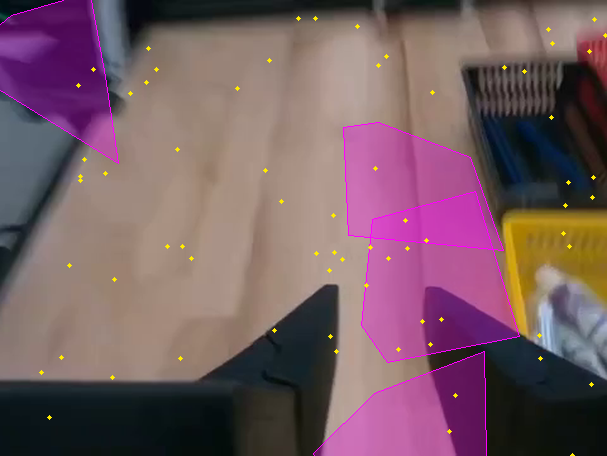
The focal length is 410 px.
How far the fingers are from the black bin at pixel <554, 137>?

32.4 centimetres

